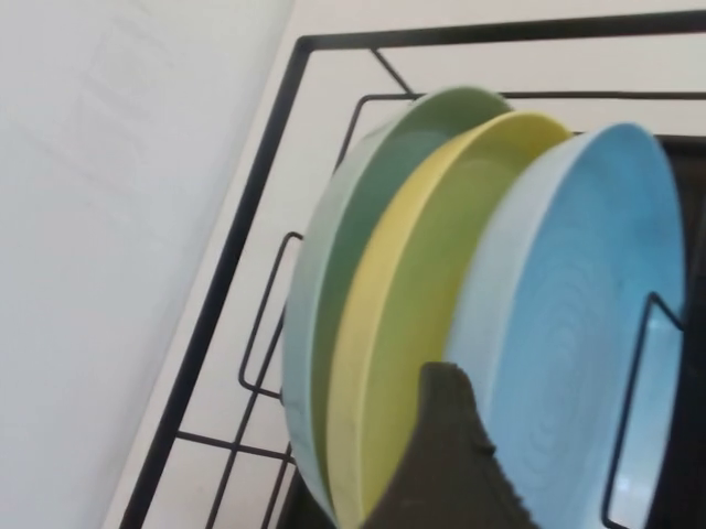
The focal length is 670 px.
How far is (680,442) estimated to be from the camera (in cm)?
30.4

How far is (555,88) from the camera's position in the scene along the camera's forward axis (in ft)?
1.348

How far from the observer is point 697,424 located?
0.301 meters

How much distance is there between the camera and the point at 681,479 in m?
0.299
